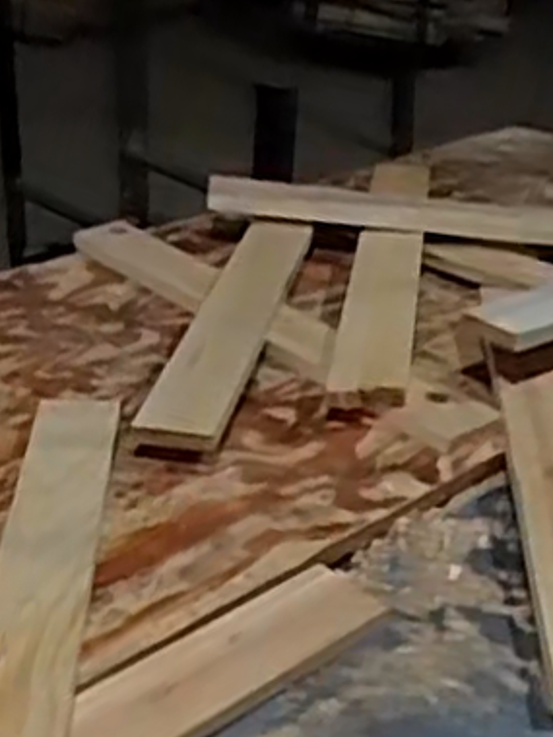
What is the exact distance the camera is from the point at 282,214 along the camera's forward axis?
44.98 inches

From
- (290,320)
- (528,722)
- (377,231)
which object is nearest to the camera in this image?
(528,722)

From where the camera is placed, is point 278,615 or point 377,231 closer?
point 278,615

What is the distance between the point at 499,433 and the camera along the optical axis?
0.87 metres

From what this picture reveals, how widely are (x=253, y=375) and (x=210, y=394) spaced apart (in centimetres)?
8.9

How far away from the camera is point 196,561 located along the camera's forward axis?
743 millimetres

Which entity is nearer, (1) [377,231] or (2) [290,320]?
(2) [290,320]

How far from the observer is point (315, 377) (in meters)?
0.95

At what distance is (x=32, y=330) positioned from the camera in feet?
3.31

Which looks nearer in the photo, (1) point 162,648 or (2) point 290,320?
(1) point 162,648

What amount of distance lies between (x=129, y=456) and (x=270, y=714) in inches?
9.34

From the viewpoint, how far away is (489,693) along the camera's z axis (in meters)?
0.69

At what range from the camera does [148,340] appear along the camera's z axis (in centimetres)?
100.2

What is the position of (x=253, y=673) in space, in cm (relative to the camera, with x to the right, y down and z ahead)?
(-1.3, 16.9, 68.2)

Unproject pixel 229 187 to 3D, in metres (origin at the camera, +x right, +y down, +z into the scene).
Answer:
(-0.043, -0.164, 1.156)

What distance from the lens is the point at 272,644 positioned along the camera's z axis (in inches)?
27.47

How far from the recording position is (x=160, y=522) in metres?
0.78

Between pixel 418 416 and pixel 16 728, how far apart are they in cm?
38.9

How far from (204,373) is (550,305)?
24.7cm

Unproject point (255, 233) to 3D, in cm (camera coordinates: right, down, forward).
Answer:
(-1.9, -11.7, 111.2)

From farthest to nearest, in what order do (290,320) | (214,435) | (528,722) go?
(290,320) → (214,435) → (528,722)

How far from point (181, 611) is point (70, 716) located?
10.7cm

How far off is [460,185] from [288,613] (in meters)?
0.70
